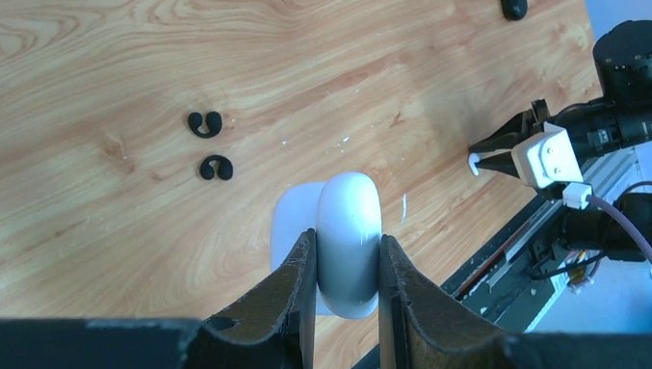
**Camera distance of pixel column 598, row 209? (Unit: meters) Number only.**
0.590

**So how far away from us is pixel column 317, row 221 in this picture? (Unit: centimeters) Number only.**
14.5

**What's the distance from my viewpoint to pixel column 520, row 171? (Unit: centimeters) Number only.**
38.0

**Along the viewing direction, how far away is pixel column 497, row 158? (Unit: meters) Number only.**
0.497

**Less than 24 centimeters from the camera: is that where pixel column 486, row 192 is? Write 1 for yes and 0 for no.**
0

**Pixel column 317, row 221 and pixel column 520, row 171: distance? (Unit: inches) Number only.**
11.8

